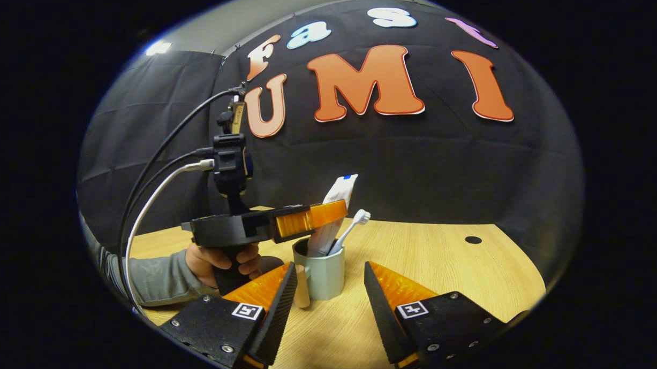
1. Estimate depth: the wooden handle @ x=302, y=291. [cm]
Looks like 16.4 centimetres.
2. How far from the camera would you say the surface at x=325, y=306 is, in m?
0.172 metres or so.
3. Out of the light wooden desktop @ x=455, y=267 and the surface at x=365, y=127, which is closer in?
The closer one is the light wooden desktop @ x=455, y=267.
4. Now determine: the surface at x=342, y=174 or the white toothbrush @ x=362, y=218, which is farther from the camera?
The surface at x=342, y=174, by depth.
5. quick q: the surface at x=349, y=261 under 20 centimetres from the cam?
no
